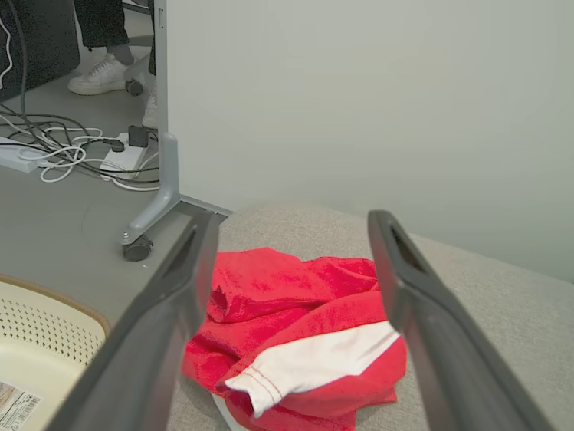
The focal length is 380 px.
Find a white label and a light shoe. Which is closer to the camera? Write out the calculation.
White label: at (6, 409), depth ≈ 51.6 cm
Light shoe: at (101, 80), depth ≈ 152.1 cm
Comparison: 51.6 < 152.1
Closer to the camera: white label
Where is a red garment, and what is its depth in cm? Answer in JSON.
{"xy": [295, 341], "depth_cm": 24.3}
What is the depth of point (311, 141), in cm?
77.5
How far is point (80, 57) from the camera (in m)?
1.611
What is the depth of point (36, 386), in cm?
55.0
